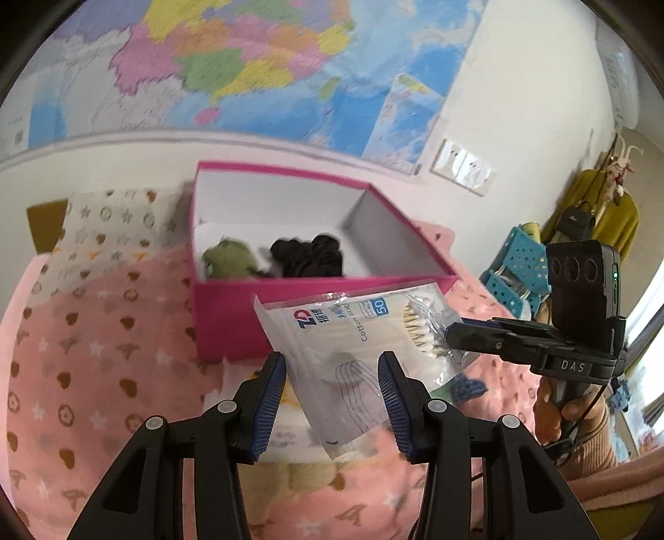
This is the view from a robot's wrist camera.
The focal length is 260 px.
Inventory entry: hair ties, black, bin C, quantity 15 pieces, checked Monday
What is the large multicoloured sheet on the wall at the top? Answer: A map
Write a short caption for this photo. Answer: Gripper holding cotton swabs near an open box
how far away is pixel <477, 310> from the camera in this shot
Report lengths in centimetres. Just the number. Answer: 45.7
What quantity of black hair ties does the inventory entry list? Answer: 15 pieces
Compare the depth of pixel <380, 200> and pixel <382, 488>. Which is farther? Answer: pixel <380, 200>
Compare the depth of pixel <250, 240> and the pink box near <233, 315>. Which is farther? Answer: pixel <250, 240>
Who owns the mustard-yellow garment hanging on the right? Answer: I can't tell who owns it from the photo.
